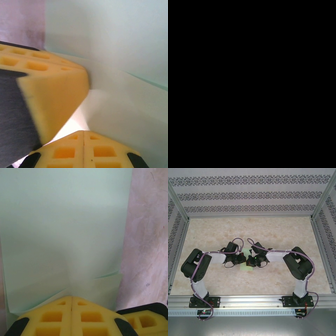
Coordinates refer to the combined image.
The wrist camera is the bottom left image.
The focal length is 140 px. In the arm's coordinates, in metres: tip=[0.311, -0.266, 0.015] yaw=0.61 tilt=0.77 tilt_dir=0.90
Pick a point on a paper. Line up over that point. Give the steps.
Paper: at (62, 231)
Spot straight below the gripper: (69, 302)
Error right in the image ≈ -0.006 m
Error up in the image ≈ 0.048 m
Image right, in the arm's axes = (cos(yaw), sin(yaw)) = (cos(0.61), sin(0.61)) = (0.820, 0.573)
Image up, in the arm's axes = (-sin(yaw), cos(yaw)) = (-0.573, 0.820)
Move = error right × image right + error up × image up = -0.006 × (0.820, 0.573) + 0.048 × (-0.573, 0.820) = (-0.032, 0.036) m
Goal = tip + move = (0.311, -0.266) + (-0.032, 0.036) = (0.279, -0.230) m
Distance to move = √((-0.032)² + 0.036²) = 0.048 m
Lined up already (within 0.02 m)? 0.048 ≥ 0.02, so no
